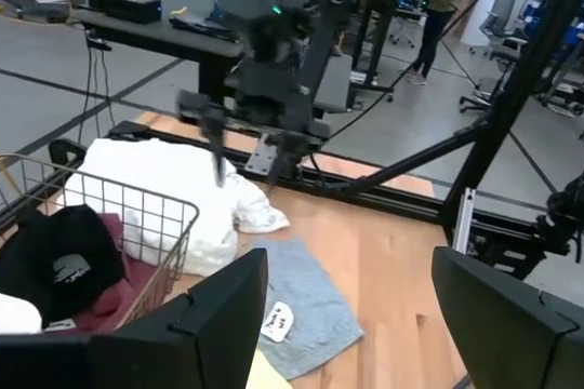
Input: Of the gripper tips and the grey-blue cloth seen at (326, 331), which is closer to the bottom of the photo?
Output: The grey-blue cloth seen at (326, 331).
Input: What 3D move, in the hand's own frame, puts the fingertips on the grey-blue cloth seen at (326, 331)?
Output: 0.4 centimetres to the right, 28.1 centimetres down, 29.3 centimetres forward.
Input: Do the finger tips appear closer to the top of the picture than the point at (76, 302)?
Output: Yep.
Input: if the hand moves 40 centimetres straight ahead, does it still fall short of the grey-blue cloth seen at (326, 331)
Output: Nope.
